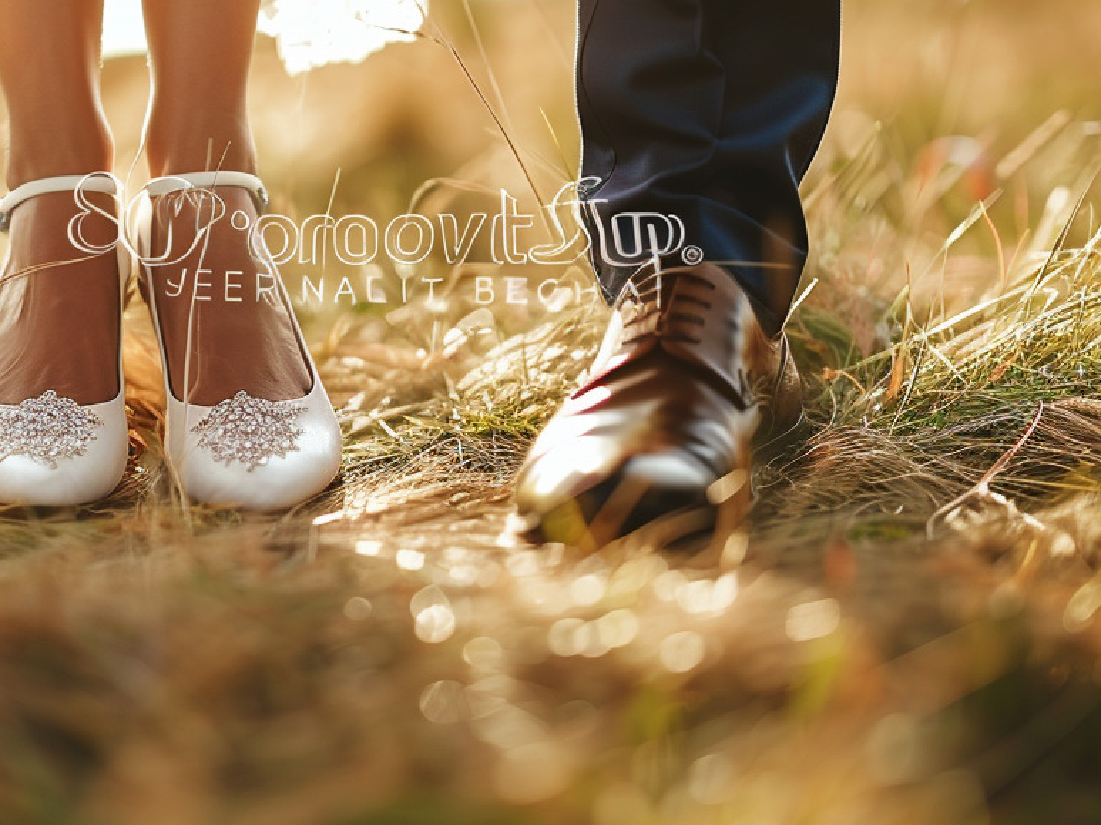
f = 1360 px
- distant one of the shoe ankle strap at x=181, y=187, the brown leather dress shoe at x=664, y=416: shoe ankle strap
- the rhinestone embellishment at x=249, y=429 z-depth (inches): 25.0
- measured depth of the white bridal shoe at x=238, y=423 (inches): 25.1
